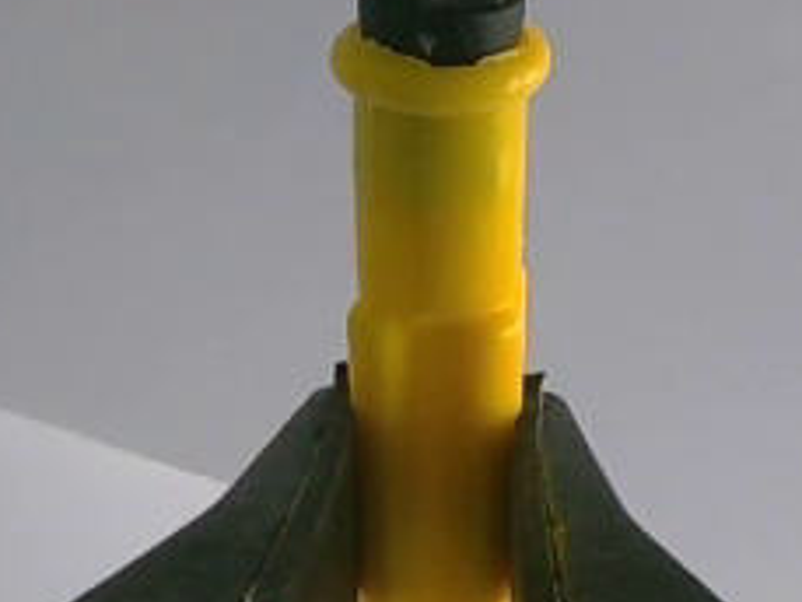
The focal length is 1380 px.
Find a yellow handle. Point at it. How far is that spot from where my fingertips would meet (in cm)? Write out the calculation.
Where the fingertips would meet: at (437, 415), depth ≈ 14.9 cm
Yellow handle: at (439, 320), depth ≈ 12.6 cm
Ahead = object depth - fingertip depth = 12.6 - 14.9 = -2.3 cm
Right of the fingertips ≈ 0.1 cm
Down from the fingertips ≈ -1.2 cm
Distance = sqrt(ahead^2 + right^2 + down^2) = sqrt((-2.3)^2 + 0.1^2 + (-1.2)^2) = 2.6 cm
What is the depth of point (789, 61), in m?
0.71
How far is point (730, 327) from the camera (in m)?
0.80
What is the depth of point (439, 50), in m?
0.12
